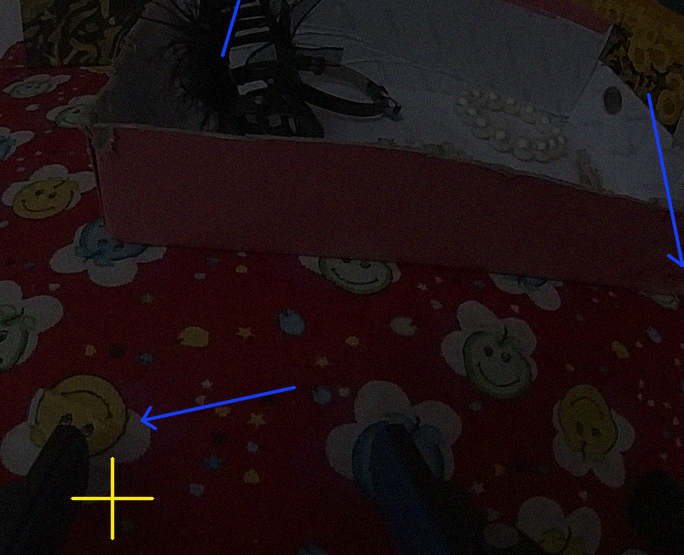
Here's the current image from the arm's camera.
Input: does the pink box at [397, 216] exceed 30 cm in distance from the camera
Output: No.
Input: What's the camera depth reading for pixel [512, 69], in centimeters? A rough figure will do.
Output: 30
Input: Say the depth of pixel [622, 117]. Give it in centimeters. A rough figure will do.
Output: 28
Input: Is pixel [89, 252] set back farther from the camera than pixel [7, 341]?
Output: Yes.
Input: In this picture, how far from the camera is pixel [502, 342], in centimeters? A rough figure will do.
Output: 17
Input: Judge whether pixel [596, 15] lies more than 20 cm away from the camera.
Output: Yes.
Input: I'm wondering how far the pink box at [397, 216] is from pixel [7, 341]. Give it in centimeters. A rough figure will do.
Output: 13
